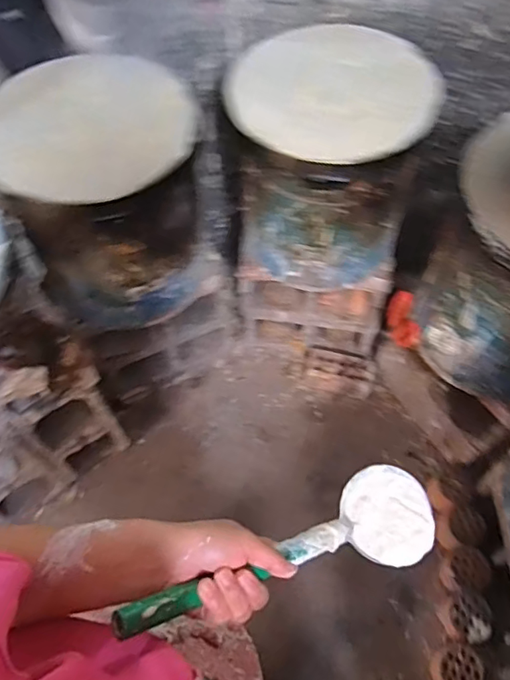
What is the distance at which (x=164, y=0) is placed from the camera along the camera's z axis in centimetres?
104.3

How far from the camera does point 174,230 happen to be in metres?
0.92

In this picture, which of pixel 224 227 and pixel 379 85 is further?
pixel 224 227

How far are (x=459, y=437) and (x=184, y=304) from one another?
673mm

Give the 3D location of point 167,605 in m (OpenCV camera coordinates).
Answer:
(-0.057, 0.175, 0.346)

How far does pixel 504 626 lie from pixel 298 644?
41.0 centimetres

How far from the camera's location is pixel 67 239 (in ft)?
2.81

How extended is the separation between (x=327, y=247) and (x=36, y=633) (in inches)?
31.73

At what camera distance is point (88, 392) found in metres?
1.03

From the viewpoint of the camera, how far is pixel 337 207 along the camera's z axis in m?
0.93

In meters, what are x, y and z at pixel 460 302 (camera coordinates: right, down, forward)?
(0.342, -0.063, 0.875)

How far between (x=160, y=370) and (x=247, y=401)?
247 mm

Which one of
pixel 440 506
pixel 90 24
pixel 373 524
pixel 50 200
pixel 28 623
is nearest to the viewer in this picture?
pixel 28 623

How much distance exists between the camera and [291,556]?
1.407ft

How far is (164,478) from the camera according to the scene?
4.240ft

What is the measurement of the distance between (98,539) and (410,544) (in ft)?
0.94

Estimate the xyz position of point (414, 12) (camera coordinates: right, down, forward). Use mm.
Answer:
(319, -655, 1067)

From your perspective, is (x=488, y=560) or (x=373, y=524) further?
(x=488, y=560)

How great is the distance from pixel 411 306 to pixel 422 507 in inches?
24.69

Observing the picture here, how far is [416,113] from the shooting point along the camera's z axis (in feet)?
2.76

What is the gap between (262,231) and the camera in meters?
1.06

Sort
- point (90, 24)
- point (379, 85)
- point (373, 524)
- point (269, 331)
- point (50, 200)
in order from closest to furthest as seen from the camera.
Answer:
1. point (373, 524)
2. point (50, 200)
3. point (379, 85)
4. point (90, 24)
5. point (269, 331)
